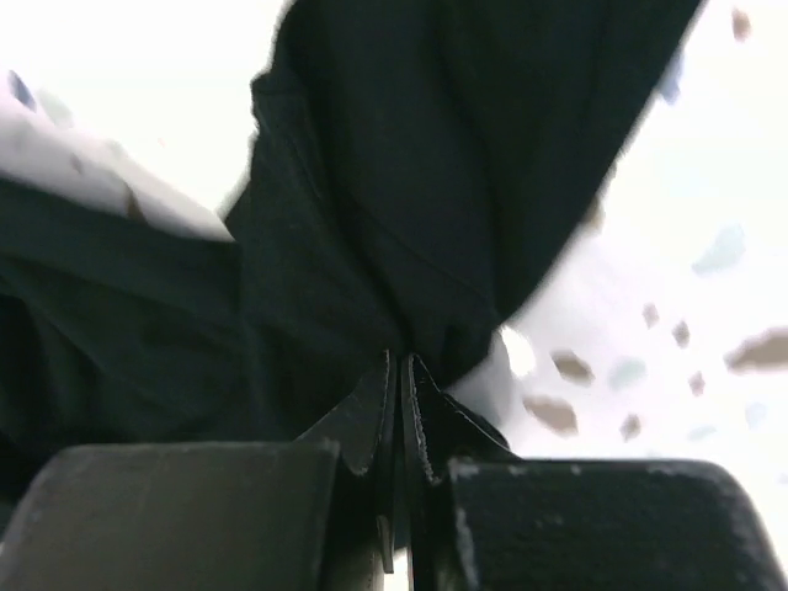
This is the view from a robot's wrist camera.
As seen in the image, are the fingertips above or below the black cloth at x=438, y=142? below
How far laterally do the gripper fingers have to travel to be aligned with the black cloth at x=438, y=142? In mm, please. right by 11
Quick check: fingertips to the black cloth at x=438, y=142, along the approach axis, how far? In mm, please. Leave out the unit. 43
